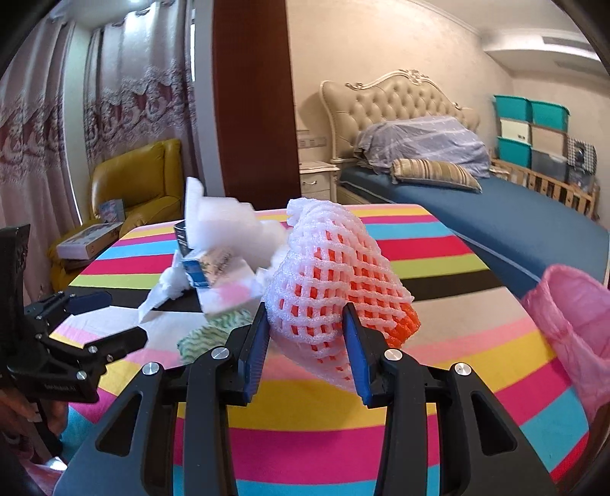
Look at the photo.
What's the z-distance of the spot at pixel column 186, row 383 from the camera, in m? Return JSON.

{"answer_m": 0.063}

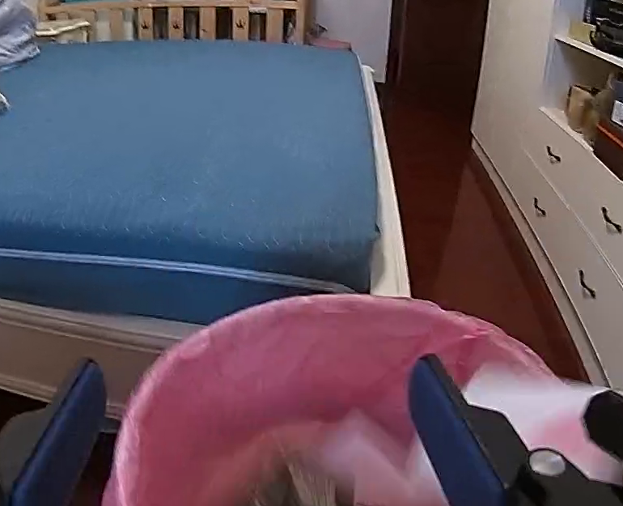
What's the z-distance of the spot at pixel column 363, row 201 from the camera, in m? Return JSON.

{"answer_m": 0.780}

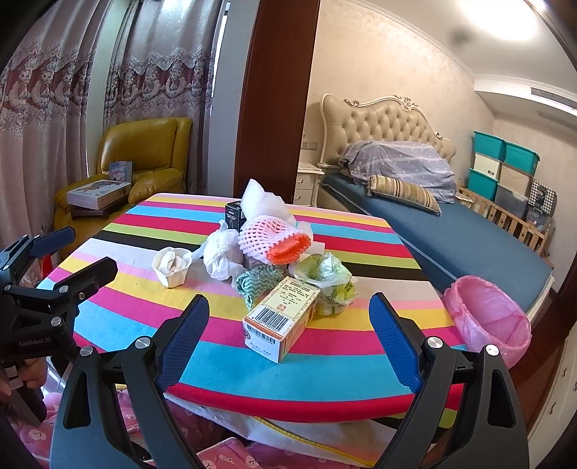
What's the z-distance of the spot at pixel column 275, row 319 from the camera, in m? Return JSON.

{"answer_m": 0.220}

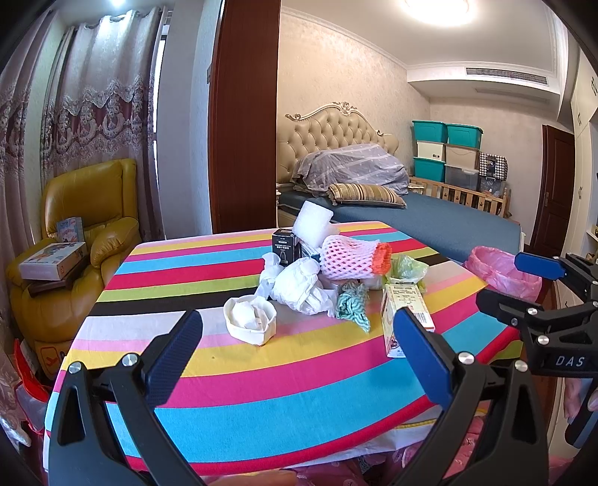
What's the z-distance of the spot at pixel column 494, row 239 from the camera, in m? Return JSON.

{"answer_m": 1.022}

